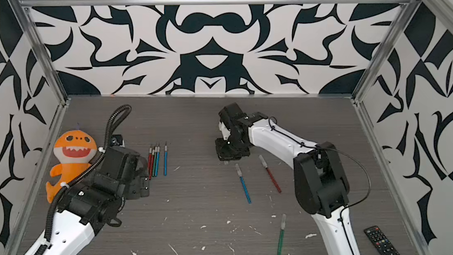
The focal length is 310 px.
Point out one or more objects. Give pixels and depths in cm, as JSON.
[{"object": "green knife", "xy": [283, 224], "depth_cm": 90.2}, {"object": "blue knife", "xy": [245, 190], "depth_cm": 98.6}]
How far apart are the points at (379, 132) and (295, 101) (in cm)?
32.6
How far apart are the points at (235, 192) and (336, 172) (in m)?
0.40
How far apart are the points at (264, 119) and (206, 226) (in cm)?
35.8
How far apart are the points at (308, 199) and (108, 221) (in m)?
0.39
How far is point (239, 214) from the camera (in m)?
0.93
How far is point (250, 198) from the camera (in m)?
0.97
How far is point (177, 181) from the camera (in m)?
1.01
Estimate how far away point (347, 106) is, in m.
1.22
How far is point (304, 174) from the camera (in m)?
0.60
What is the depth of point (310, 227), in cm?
67.4
